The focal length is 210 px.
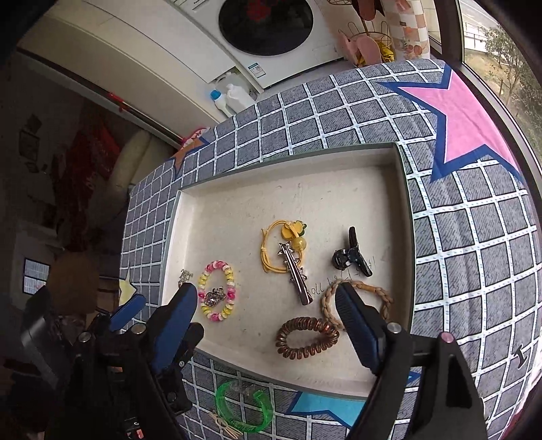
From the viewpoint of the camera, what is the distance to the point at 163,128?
0.980 meters

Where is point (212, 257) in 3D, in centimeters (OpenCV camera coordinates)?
(-6.9, 3.3, 26.2)

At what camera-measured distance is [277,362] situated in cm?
18.1

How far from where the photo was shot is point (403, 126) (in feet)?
0.556

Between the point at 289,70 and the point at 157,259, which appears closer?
the point at 157,259

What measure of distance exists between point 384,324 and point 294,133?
0.787 feet

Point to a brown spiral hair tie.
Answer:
(306, 338)

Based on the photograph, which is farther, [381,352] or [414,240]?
[414,240]

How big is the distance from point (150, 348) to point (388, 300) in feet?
0.532

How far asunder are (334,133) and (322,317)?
19.8cm

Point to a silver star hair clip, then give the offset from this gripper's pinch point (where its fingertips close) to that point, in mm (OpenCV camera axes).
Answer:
[294, 274], offset (26, 4, 59)

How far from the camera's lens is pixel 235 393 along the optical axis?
0.196 meters

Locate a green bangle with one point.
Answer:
(244, 411)

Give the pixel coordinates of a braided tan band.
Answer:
(366, 287)

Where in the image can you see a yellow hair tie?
[274, 250]

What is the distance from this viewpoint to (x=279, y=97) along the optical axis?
0.269 m

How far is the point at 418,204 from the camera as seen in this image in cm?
15.0

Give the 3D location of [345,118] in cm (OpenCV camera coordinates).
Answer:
(9.6, -13.6, 21.1)

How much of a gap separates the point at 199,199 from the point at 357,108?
0.258m

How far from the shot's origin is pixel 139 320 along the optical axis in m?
0.343

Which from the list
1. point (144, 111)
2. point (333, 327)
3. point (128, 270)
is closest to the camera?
point (333, 327)

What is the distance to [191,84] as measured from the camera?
3.098 feet
